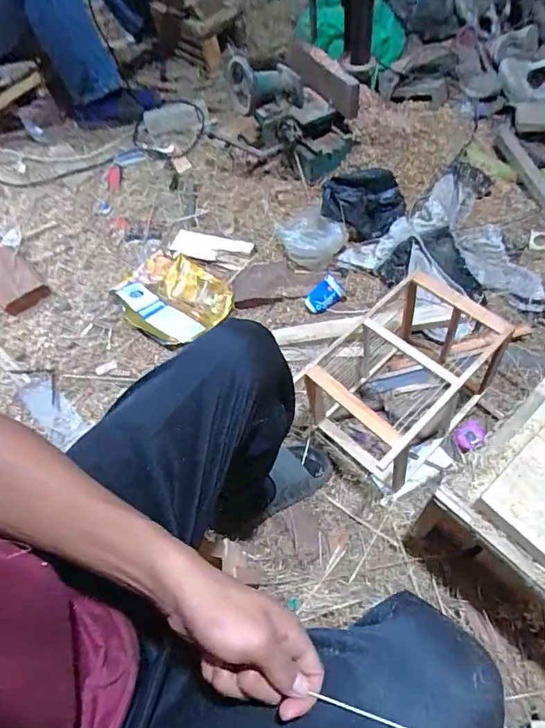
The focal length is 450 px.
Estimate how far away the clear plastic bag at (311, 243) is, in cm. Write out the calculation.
Opposite edges: (286, 256), (344, 225)
Real size ≈ 16.2 cm
Size in the image = √((344 - 286)² + (256 - 225)²) = 66 px
Depth = focal length × real size / size in the image = 450 × 16.2 / 66 = 110.5 cm
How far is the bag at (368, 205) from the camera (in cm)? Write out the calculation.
Opposite edges: (321, 205), (405, 205)
Real size ≈ 21.0 cm
Size in the image = 405 - 321 = 84 px
Depth = focal length × real size / size in the image = 450 × 21.0 / 84 = 112.5 cm
